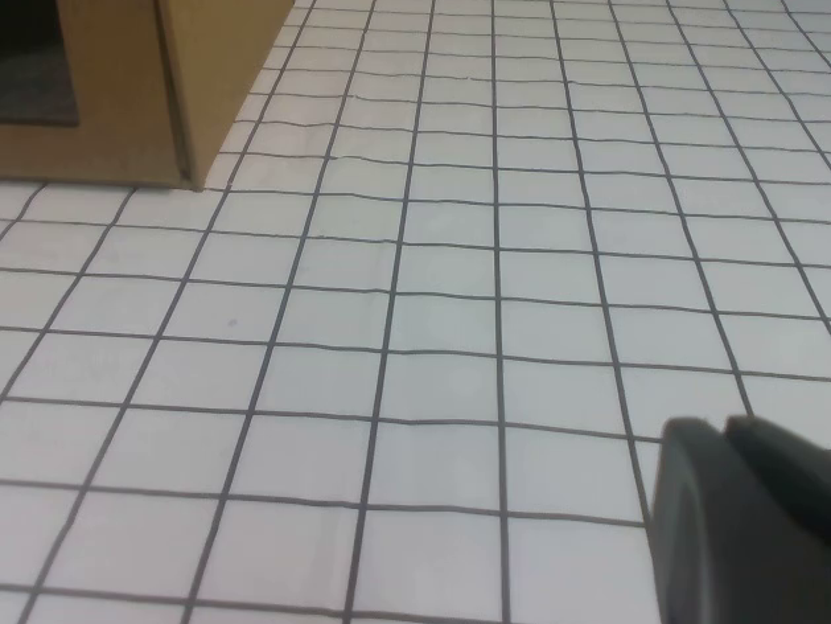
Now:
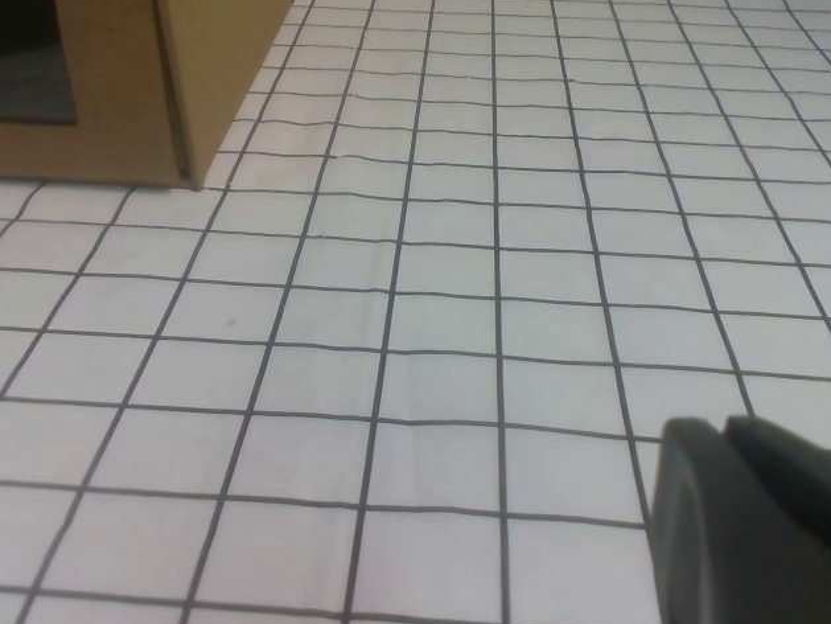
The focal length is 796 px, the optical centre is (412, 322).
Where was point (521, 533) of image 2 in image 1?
[521, 532]
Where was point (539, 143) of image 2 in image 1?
[539, 144]
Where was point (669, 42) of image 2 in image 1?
[668, 44]
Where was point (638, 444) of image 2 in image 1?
[638, 444]
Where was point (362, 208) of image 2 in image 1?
[363, 208]
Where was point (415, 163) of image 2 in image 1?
[415, 164]
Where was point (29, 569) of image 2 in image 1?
[32, 568]
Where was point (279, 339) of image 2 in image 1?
[280, 339]
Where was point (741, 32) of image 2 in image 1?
[740, 33]
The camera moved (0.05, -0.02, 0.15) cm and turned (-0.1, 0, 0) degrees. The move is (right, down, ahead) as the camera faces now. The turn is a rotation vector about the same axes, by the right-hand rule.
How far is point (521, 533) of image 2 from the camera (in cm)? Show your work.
In image 1: (521, 532)
Lens distortion: small
Without the rotation = (521, 532) rotated by (0.1, 0, 0) degrees = (521, 531)
Parallax in y = 531 - 533 = -2 px, too small to triangulate
Depth ~ 27.7 cm
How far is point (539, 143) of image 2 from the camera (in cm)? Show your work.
In image 1: (539, 144)
Lens distortion: small
Without the rotation = (539, 144) rotated by (0.1, 0, 0) degrees = (539, 143)
Parallax in x = 539 - 539 = 0 px, too small to triangulate
Depth ~ 48.9 cm
